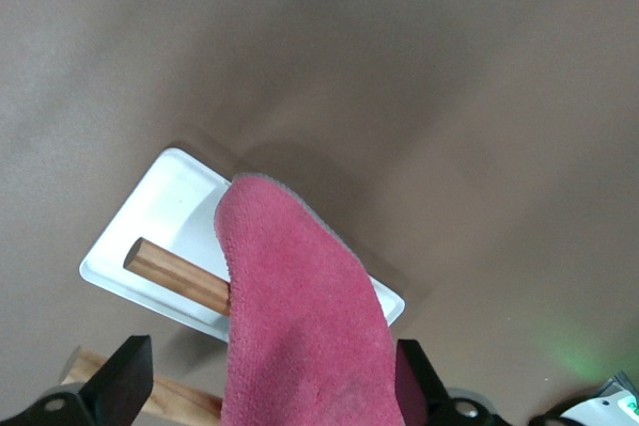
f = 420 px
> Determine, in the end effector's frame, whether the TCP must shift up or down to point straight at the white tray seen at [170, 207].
up
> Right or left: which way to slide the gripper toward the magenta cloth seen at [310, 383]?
right
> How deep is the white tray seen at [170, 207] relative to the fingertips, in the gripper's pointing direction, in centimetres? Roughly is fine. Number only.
11
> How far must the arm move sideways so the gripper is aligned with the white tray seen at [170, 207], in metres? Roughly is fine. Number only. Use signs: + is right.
-0.07
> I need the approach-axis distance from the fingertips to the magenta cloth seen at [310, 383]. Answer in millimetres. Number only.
29
